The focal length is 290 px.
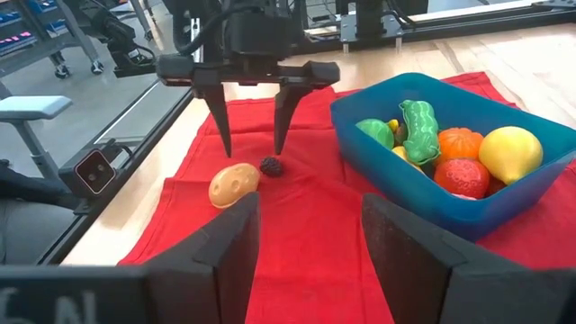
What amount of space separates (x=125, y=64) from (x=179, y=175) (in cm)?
52.3

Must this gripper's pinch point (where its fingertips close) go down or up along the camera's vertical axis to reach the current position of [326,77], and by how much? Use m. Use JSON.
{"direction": "up", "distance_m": 0.107}

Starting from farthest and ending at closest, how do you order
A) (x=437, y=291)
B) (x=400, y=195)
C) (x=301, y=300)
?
(x=400, y=195), (x=301, y=300), (x=437, y=291)

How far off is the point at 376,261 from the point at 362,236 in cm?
17.5

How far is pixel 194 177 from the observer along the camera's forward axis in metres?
0.368

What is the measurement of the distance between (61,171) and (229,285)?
1.180ft

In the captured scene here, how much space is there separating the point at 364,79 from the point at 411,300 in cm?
48.0

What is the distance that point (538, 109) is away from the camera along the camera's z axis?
36.0 cm

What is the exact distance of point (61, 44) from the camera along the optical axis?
3540mm

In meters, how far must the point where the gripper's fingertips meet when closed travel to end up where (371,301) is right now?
0.144

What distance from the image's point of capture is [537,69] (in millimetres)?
434

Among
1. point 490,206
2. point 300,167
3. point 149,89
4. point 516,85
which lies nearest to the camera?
point 490,206

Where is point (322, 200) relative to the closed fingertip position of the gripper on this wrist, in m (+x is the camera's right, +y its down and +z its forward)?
(0.027, 0.022, 0.192)

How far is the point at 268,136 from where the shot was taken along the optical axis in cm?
41.6

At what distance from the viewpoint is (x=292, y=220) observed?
0.947 ft

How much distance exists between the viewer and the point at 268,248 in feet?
0.876

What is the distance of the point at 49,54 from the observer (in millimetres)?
3502

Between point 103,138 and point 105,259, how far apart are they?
2.428 m

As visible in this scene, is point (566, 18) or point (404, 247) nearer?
point (404, 247)

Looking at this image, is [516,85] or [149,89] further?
[149,89]

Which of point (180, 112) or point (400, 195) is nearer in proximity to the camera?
point (400, 195)

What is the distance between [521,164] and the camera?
0.224 metres

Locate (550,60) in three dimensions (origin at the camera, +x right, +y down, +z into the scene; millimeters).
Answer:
(412, -157, 449)

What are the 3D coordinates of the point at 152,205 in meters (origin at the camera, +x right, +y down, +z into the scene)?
(-0.159, 0.053, 0.344)

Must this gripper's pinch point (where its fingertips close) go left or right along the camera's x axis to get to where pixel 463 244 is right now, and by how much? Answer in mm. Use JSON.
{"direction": "right", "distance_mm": 31}

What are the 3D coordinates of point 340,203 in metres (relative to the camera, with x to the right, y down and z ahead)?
(0.054, 0.043, 0.292)

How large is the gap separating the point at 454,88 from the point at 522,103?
0.147 metres
